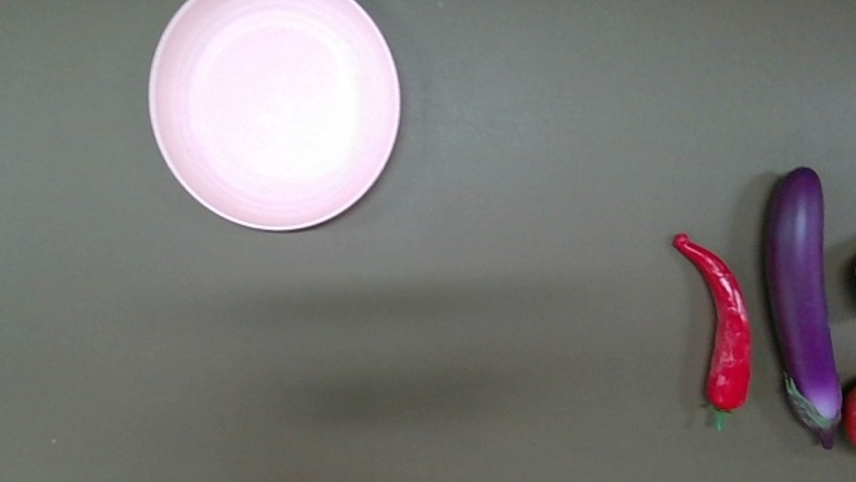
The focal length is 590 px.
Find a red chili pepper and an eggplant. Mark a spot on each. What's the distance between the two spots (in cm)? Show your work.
Red chili pepper: at (726, 387), depth ≈ 50.7 cm
Eggplant: at (793, 225), depth ≈ 47.1 cm
Offset across the image ≈ 13.9 cm
Depth offset = 50.7 - 47.1 = 3.6 cm
Total distance = √(offset across the image² + depth offset²) = √(13.9² + 3.6²) = 14.4 cm
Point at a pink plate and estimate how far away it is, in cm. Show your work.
Location: (274, 89)
Edge pixels: (150, 98), (399, 98)
Span in the image = 399 - 150 = 249 px
Real span ≈ 19.8 cm
Depth = focal length × real span / span in the image = 590 × 19.8 / 249 = 46.9 cm
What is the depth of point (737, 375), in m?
0.503
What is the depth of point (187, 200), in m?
0.498
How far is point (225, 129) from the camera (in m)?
0.479
